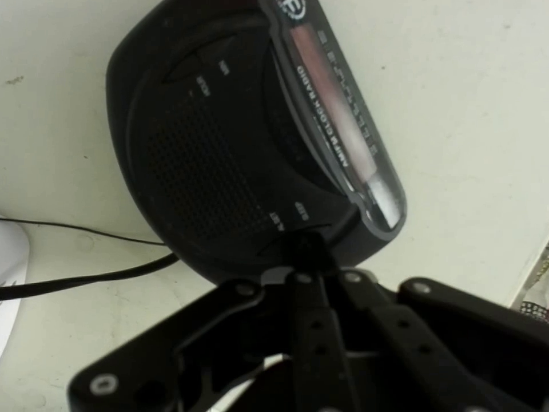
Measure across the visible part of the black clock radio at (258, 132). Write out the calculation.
Real span ≈ 10.8 cm
Endpoints: (129, 191), (358, 88)
Apparent span = √((358 - 129)² + (191 - 88)²) = 251 px
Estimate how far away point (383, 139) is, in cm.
20.5
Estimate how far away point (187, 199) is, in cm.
16.7
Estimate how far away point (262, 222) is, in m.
0.167
